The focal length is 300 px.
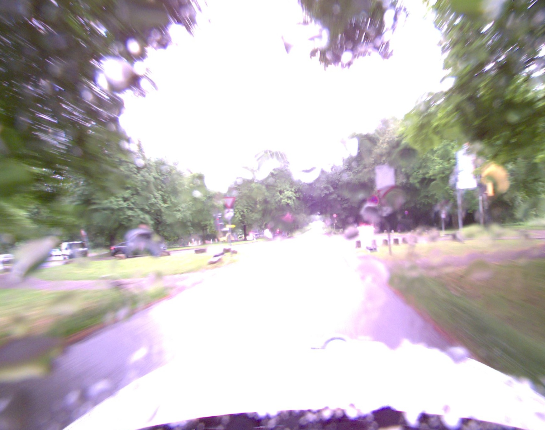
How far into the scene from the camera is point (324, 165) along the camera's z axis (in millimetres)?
50735

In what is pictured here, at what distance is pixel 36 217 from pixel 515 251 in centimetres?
1563

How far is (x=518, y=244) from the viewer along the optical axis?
13.4 m

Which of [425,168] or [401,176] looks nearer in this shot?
[425,168]

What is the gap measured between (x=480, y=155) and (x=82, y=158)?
561 inches

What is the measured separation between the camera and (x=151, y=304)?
23.5 ft

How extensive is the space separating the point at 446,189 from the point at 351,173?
1711cm

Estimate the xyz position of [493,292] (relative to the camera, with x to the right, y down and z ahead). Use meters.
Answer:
(5.27, 1.81, 6.46)

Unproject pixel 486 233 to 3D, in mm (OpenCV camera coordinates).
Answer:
(17821, 1527, 22769)

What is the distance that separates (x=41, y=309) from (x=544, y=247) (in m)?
18.7

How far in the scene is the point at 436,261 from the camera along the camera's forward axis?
10524mm

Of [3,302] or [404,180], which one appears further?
[404,180]

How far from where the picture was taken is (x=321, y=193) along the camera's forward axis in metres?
49.2

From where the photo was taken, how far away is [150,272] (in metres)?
15.2

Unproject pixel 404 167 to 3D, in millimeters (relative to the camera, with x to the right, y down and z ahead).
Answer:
(19005, -6777, 41305)

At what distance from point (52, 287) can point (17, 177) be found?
830 cm

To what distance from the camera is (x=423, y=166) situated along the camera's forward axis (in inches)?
1556

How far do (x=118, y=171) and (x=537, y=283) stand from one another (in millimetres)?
9767

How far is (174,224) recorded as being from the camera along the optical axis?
146ft

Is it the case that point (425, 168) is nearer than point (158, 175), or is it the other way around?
point (425, 168)

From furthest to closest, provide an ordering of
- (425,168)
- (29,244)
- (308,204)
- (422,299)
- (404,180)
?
(308,204)
(404,180)
(425,168)
(29,244)
(422,299)

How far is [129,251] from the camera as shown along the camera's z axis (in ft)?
102

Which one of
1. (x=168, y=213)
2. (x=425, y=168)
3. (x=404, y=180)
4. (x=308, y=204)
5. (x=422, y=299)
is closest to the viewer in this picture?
(x=422, y=299)
